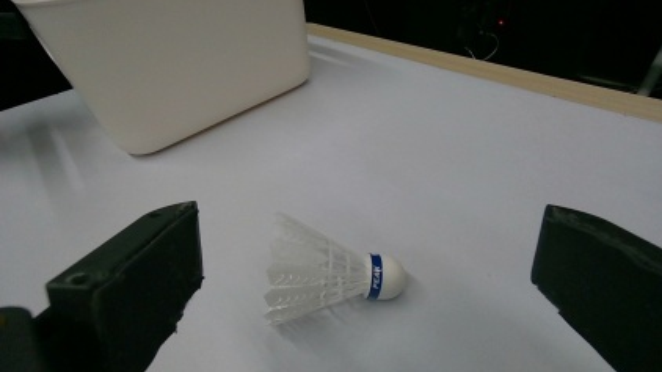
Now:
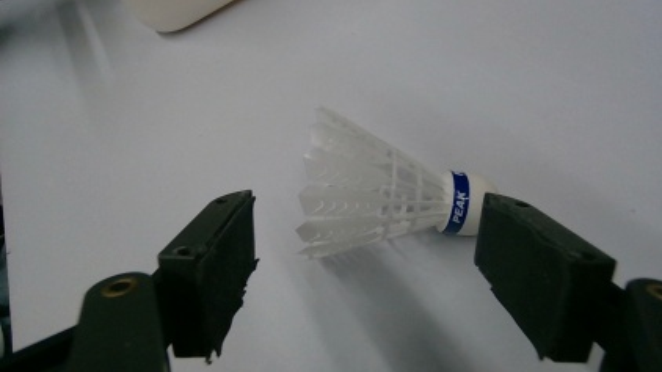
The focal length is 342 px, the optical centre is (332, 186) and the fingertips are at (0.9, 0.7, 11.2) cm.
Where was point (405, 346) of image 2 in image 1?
out of view
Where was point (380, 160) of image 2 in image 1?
[321, 246]
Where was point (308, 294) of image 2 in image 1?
[268, 358]
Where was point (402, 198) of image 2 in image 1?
[337, 272]
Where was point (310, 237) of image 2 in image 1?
[273, 301]
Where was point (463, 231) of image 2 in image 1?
[382, 296]
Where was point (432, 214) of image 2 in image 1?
[358, 283]
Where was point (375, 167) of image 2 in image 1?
[318, 250]
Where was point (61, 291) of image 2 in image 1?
out of view
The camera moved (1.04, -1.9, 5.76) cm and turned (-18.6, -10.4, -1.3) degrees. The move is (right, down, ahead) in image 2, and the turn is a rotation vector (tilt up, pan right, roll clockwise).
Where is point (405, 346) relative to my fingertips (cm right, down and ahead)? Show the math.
Same point in image 1: out of view, so can't triangulate
Depth by eye ~ 13.3 cm
Right of the camera = (x - centre x) * depth / focal length = (405 - 332) * 13.3 / 342 = 2.8 cm
Down from the camera = (y - centre y) * depth / focal length = (346 - 186) * 13.3 / 342 = 6.2 cm
Offset = (right, down, depth) - fingertips = (2.8, 6.2, 13.3) - (0.9, 0.7, 11.2) = (1.9, 5.5, 2.1) cm
Between the fingers? no
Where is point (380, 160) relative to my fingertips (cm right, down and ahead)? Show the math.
Same point in image 1: (321, 246)
Lens distortion: small
Corrected for the turn = (321, 246) rotated by (18.6, 10.4, 1.3) degrees = (384, 134)
Shift in y = 134 - 160 = -26 px
Pixels from centre = 134 - 186 = -52 px
Depth = (focal length * move down - pixels from centre * move ahead) / shift = (342 * (-1.9) - (-52) * 5.76) / (-26) = (-649.8 - (-299.52)) / (-26) = -350.28 / (-26) = 13.5 cm
Right of the camera = (x - centre x) * depth / focal length = (380 - 332) * 13.5 / 342 = 1.9 cm
Down from the camera = (y - centre y) * depth / focal length = (160 - 186) * 13.5 / 342 = -1.0 cm
Offset = (right, down, depth) - fingertips = (1.9, -1.0, 13.5) - (0.9, 0.7, 11.2) = (1.0, -1.7, 2.3) cm
Between the fingers? no
